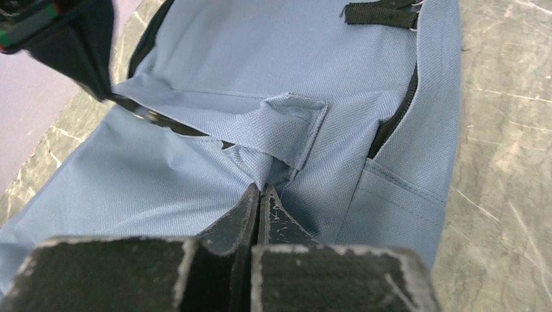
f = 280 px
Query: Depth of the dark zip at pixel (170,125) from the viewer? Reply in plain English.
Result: The depth is 19.9 cm.
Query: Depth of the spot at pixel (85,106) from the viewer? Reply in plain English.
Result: The depth is 44.6 cm.
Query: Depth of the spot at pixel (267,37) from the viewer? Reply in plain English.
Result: The depth is 24.3 cm.
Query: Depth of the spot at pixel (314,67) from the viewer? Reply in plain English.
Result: The depth is 21.1 cm.
